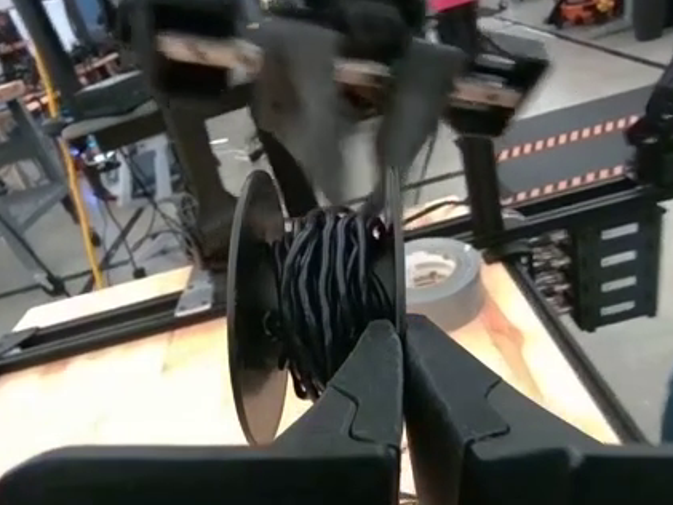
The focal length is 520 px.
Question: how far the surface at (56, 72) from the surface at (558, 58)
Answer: I'd say 3860 millimetres.

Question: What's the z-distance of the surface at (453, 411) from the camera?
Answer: About 67 millimetres from the camera.

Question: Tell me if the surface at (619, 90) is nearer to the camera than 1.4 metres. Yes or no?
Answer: no

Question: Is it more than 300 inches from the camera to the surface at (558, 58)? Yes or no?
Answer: no

